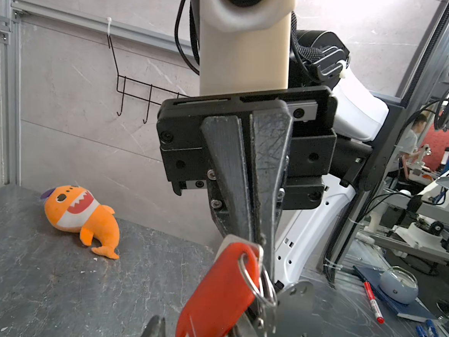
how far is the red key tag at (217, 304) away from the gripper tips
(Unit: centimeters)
Roughly 1.7 cm.

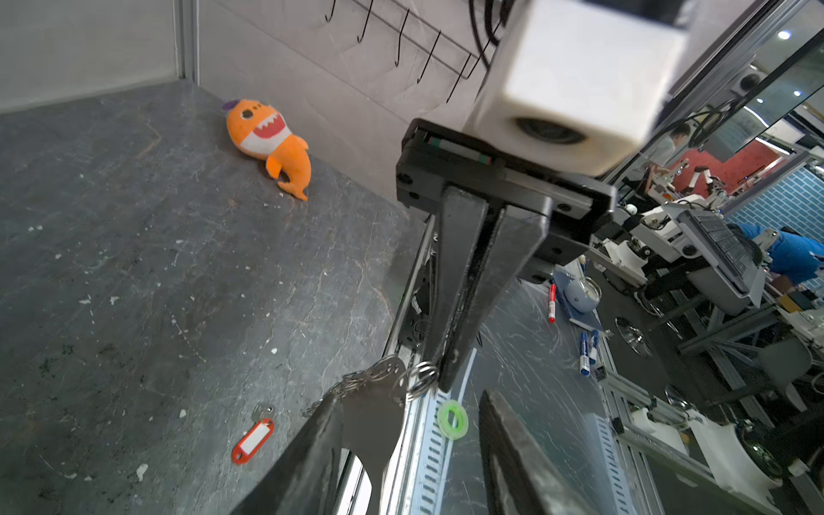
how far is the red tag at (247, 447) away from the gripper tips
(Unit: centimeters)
Roughly 34.5 cm.

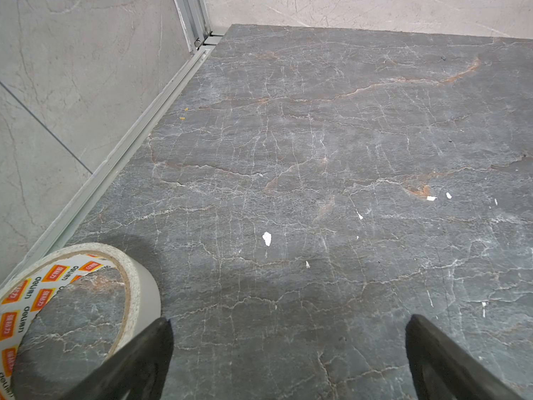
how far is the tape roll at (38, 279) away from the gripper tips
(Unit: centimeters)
Roughly 15.7 cm.

